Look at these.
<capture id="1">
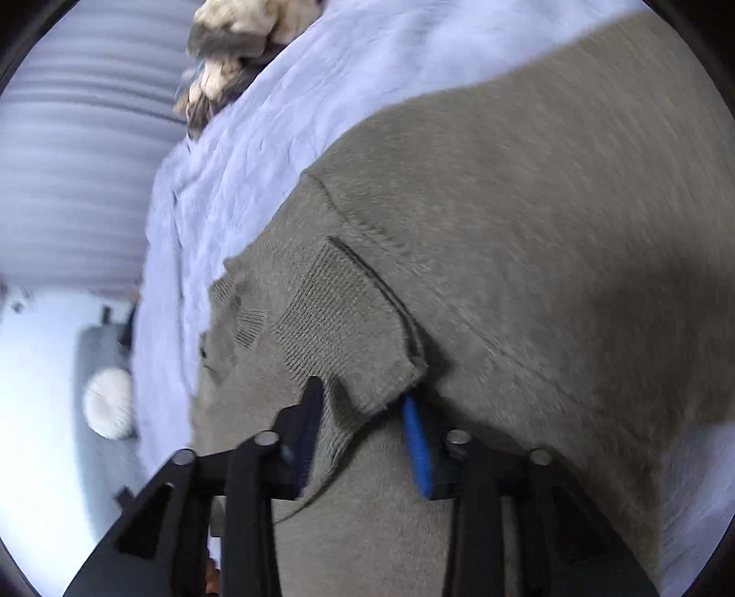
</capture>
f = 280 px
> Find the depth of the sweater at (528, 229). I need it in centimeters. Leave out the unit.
7.2
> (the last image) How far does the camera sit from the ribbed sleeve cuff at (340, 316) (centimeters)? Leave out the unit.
12.0
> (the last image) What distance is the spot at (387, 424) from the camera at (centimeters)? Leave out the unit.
10.3
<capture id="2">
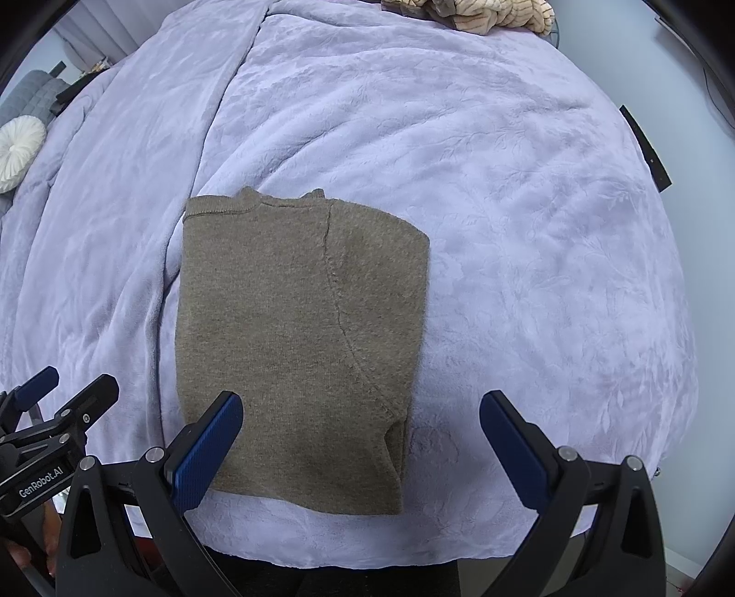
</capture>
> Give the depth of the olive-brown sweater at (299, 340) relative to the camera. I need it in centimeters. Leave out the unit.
18.7
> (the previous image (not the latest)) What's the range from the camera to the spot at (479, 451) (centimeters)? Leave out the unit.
6.4
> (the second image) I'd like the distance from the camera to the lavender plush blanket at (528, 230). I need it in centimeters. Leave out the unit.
21.0
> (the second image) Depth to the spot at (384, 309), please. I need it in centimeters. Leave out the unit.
18.8
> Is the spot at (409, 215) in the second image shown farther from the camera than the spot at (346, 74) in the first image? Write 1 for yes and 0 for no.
1
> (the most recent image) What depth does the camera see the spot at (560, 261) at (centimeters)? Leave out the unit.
20.3
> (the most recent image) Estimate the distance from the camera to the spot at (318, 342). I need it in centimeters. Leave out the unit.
18.6
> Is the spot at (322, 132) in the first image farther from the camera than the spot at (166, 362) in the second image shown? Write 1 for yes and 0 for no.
0
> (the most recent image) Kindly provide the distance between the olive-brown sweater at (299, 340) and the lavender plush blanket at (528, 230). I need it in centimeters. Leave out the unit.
21.2
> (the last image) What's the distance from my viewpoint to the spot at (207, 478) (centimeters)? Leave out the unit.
7.3
